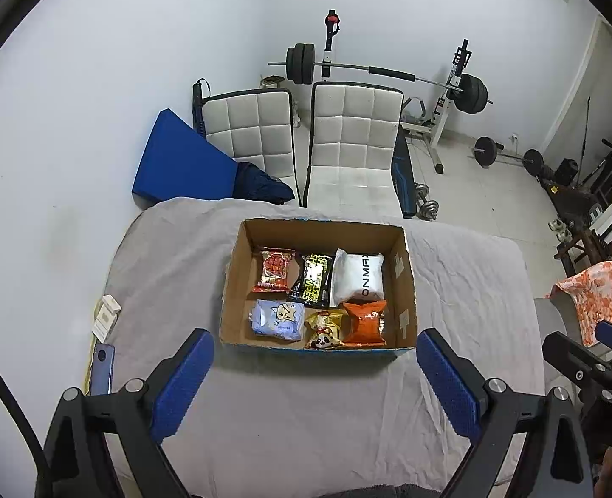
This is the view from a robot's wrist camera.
Question: Quick one: depth of the cardboard box near (x=234, y=290) in inches? Number only.
Answer: 18.9

Question: Measured from the camera, is the black shoe wipes pack near (x=315, y=280) farther than the orange packet near (x=365, y=322)? (Y/N)
Answer: Y

Question: the depth at the spot at pixel (x=326, y=237) in inches? Number only.
Answer: 22.1

Question: Camera distance of the small white carton near (x=107, y=317) in inches? Number only.
Answer: 18.5

Question: What's the depth to the white pouch near (x=360, y=277) in inches? Number only.
Answer: 19.7

Question: camera to the red snack packet near (x=275, y=270) distance pls
(Unit: inches) Number only.
Answer: 21.5

